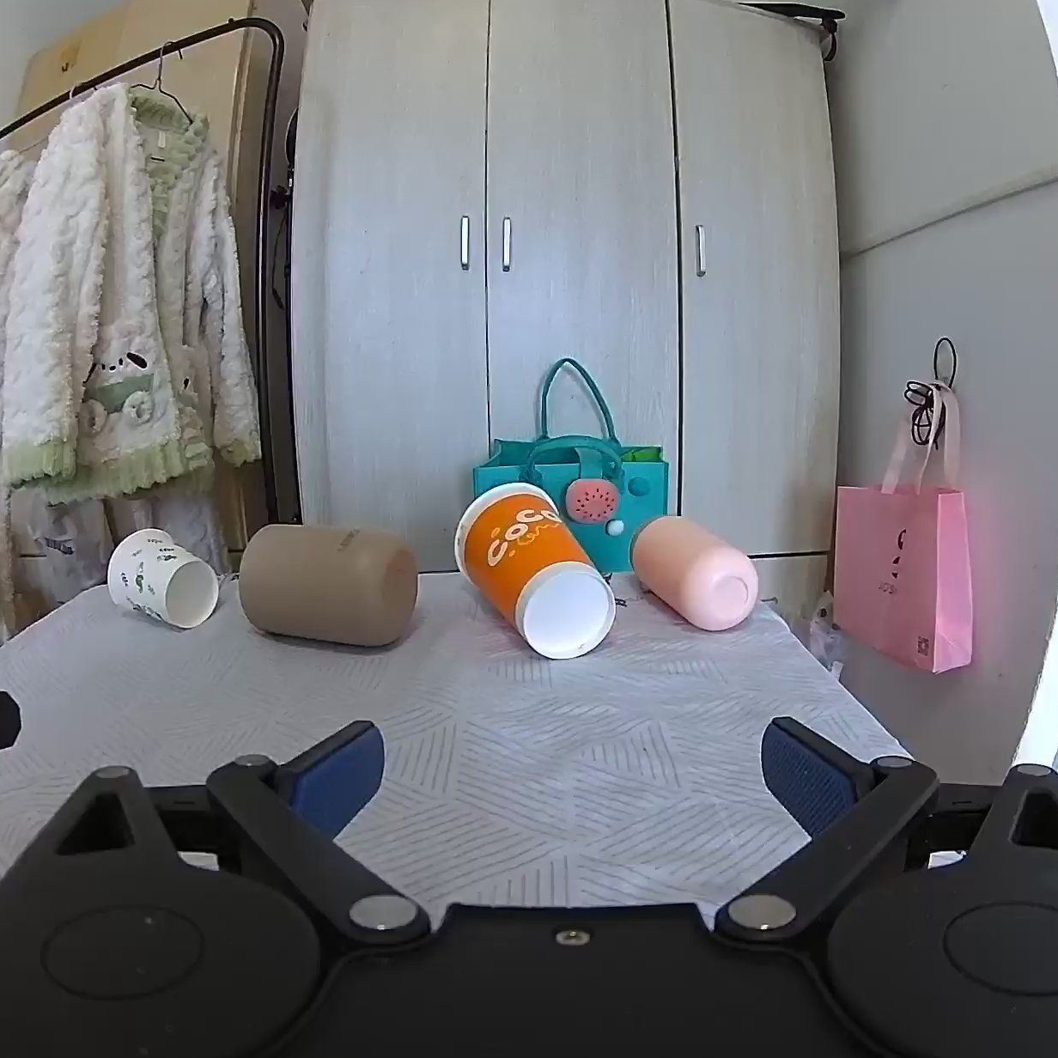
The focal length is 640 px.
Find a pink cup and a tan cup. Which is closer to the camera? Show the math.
Pink cup: at (696, 571), depth: about 41.8 cm
Tan cup: at (325, 583), depth: about 37.0 cm
Depths: 37.0 < 41.8
Closer: tan cup
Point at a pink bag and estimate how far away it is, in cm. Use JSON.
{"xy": [902, 578], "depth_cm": 89.2}
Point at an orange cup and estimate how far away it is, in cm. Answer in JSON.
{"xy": [533, 568], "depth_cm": 38.4}
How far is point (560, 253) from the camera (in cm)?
103.0
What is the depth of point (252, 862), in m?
0.067
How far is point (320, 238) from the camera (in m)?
0.953
